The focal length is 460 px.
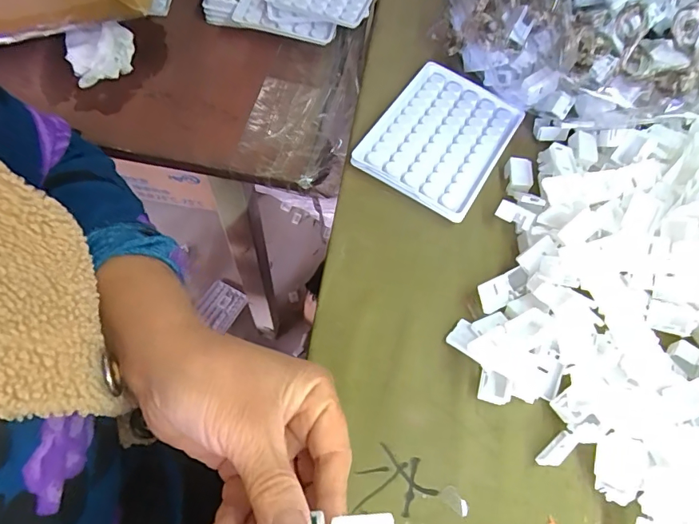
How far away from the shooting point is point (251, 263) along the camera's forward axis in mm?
697

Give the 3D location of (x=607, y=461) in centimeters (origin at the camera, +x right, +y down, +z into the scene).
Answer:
(14.9, 11.5, 25.9)

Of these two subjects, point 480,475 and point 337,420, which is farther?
point 480,475

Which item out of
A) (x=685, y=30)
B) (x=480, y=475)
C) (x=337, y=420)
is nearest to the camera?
(x=337, y=420)

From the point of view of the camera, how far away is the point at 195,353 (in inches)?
8.96

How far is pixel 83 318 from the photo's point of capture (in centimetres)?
23.7

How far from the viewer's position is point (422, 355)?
29.4 cm

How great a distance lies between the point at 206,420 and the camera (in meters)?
0.21

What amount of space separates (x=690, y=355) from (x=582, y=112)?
7.35 inches

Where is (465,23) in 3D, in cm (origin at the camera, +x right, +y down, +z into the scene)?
(9.4, -19.3, 37.0)

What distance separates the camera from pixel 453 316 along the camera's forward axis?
0.993 feet

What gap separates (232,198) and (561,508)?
0.45 metres

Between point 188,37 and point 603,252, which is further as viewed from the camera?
point 188,37

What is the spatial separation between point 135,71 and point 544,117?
36.1 cm

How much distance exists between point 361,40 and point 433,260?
249 millimetres

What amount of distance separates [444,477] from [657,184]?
0.799 ft

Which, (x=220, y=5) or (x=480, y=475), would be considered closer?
(x=480, y=475)

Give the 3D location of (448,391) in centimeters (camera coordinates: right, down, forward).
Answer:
(6.2, 8.0, 28.5)

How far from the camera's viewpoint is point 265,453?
208 millimetres

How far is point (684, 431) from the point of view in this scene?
260mm

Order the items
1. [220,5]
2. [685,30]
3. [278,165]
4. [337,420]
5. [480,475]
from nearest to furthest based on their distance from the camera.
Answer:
[337,420] → [480,475] → [685,30] → [278,165] → [220,5]

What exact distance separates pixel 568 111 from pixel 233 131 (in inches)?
10.77

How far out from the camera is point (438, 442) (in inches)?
10.69
